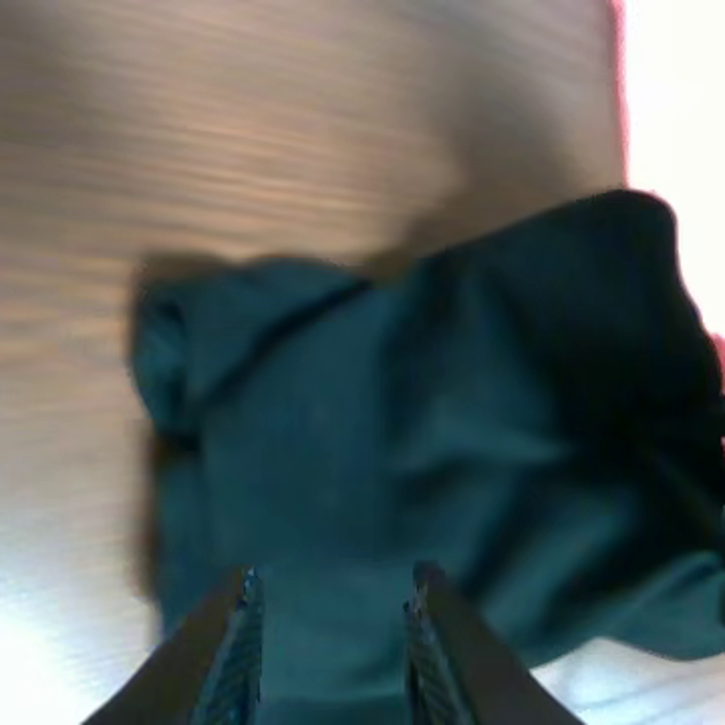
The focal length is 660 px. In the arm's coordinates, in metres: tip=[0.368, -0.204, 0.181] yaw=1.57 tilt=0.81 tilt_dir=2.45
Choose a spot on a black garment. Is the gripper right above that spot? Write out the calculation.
Black garment: pixel (411, 419)
Spot straight below the gripper: (44, 501)
Offset right in the picture ≈ 0.153 m
Offset up in the picture ≈ 0.036 m
Picture right, in the arm's axes = (cos(yaw), sin(yaw)) = (cos(1.57), sin(1.57)) = (0.001, 1.000)
Picture up, in the arm's axes = (-sin(yaw), cos(yaw)) = (-1.000, 0.001)
Move = offset right × picture right + offset up × picture up = 0.153 × (0.001, 1.000) + 0.036 × (-1.000, 0.001) = (-0.036, 0.153) m
Target = tip + move = (0.368, -0.204) + (-0.036, 0.153) = (0.332, -0.051) m
Distance to move = √((-0.036)² + 0.153²) = 0.157 m
Lined up (within 0.02 m)? 0.157 ≥ 0.02, so no
